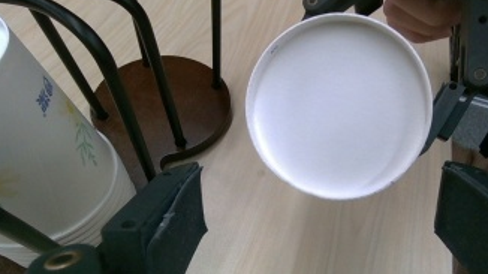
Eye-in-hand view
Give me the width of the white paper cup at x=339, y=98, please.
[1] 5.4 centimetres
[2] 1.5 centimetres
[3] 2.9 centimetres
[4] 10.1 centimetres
1
